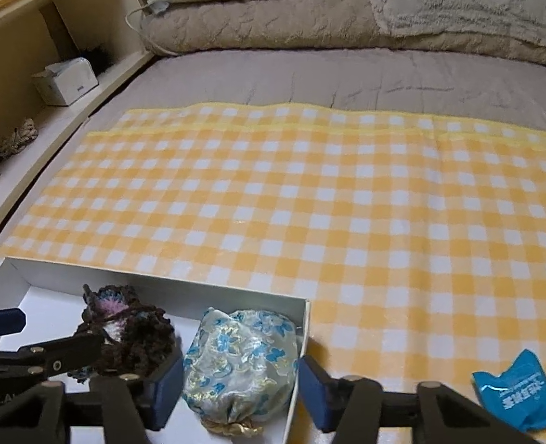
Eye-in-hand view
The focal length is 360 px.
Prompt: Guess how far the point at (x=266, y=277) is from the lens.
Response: The z-distance from the camera to the point at (x=266, y=277) is 310 millimetres.

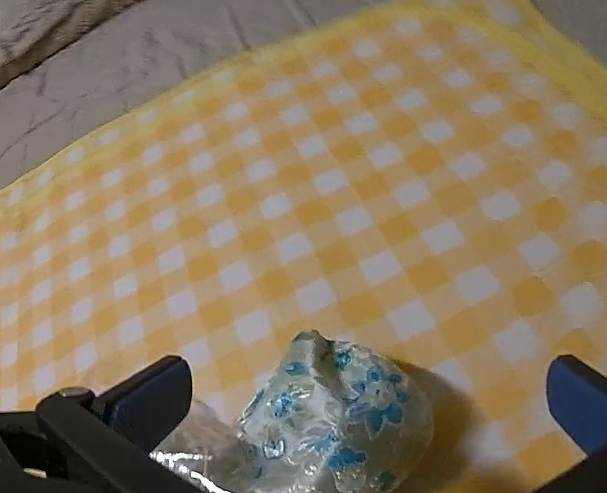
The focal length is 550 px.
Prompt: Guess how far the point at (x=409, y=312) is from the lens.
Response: The z-distance from the camera to the point at (x=409, y=312) is 277 millimetres.

